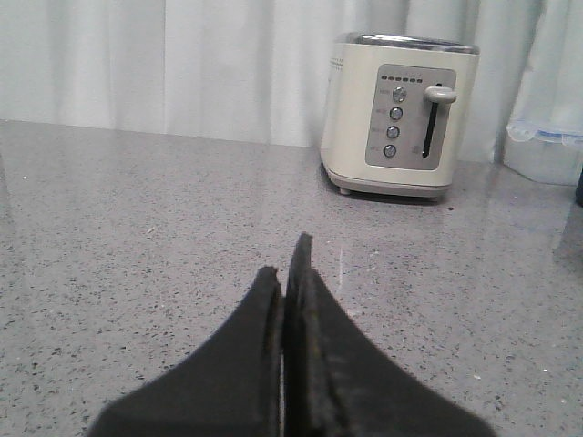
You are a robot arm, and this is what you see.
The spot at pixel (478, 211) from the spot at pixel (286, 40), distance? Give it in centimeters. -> Looks like 39.9 cm.
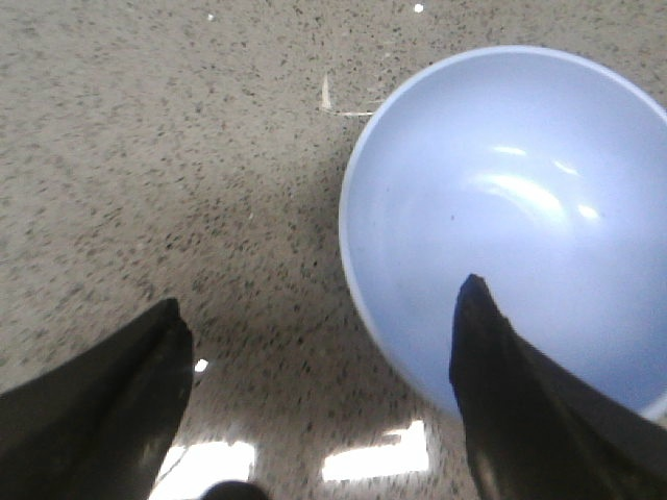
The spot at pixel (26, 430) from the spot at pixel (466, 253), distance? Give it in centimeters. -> Looks like 18.0 cm.
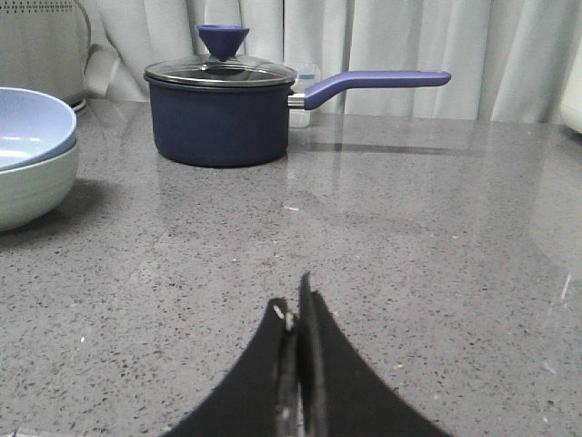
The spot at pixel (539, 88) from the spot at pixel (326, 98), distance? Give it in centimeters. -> Looks like 40.9 cm.
